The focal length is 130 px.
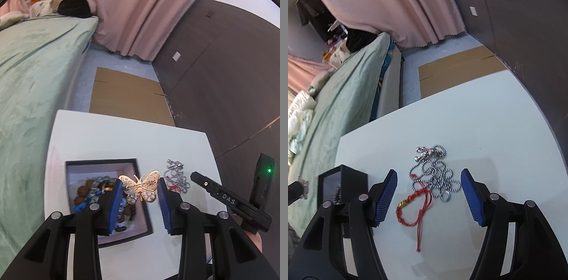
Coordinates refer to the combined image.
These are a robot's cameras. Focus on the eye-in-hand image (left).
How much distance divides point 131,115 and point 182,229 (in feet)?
3.032

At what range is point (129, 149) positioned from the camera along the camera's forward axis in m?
0.272

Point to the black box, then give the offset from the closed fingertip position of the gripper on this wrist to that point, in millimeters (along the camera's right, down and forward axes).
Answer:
(100, 162), offset (-54, -11, 50)

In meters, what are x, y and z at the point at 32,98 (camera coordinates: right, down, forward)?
(-0.256, -0.104, 0.226)

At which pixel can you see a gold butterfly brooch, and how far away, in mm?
(141, 189), 130 mm

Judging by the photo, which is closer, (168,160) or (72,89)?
(168,160)

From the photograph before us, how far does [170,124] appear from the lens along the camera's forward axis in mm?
1089

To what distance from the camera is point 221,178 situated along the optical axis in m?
0.656

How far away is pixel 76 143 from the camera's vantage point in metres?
0.228

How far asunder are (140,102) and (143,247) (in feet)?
3.339

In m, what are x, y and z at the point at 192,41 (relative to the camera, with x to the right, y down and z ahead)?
(0.473, -0.907, 0.898)

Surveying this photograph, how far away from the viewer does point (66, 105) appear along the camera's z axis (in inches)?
18.39

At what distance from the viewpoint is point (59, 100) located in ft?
0.962

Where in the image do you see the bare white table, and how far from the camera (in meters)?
(100,140), 0.254 meters

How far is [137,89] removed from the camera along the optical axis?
45.21 inches

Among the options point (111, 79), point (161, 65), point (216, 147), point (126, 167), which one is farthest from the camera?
point (161, 65)

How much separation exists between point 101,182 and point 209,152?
348mm

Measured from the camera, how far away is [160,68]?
1376mm

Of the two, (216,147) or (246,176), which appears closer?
(246,176)

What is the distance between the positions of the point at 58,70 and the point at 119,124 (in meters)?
0.275
